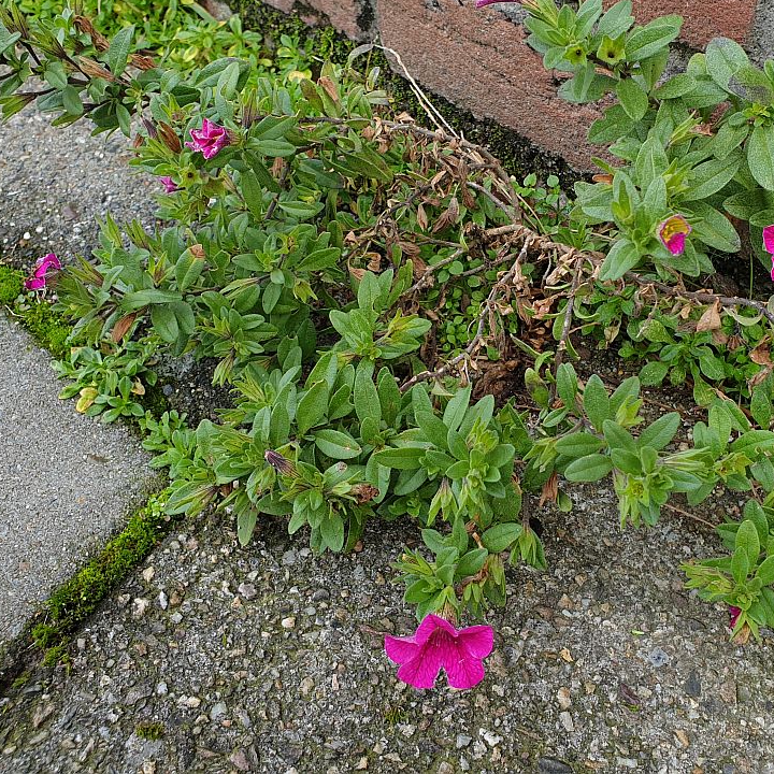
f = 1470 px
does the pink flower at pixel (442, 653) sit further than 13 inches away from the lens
yes
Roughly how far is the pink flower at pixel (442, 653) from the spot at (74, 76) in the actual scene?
approx. 10.4 inches
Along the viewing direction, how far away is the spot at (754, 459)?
approx. 18.9 inches
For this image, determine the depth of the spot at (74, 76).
approx. 22.1 inches
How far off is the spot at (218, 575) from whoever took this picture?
approx. 19.7 inches
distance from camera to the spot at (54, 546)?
approx. 19.8 inches
